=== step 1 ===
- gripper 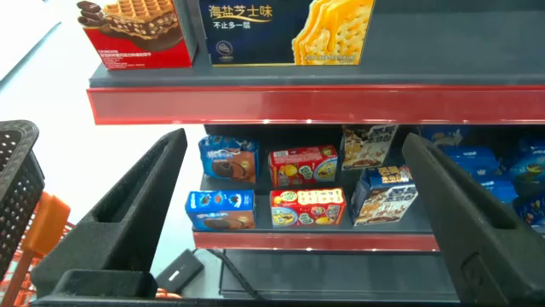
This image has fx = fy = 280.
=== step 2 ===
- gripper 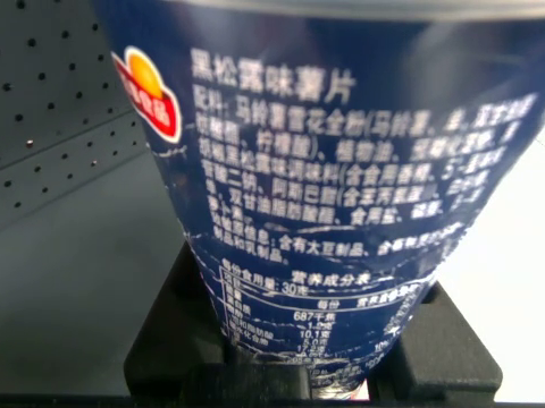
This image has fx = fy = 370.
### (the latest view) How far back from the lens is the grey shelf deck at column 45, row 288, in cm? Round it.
Its depth is about 26 cm.

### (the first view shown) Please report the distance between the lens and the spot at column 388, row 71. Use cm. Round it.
It's 27 cm away.

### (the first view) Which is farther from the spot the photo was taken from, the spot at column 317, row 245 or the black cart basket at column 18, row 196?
The spot at column 317, row 245 is further.

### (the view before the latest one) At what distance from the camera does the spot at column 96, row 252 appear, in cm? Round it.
7 cm from the camera.

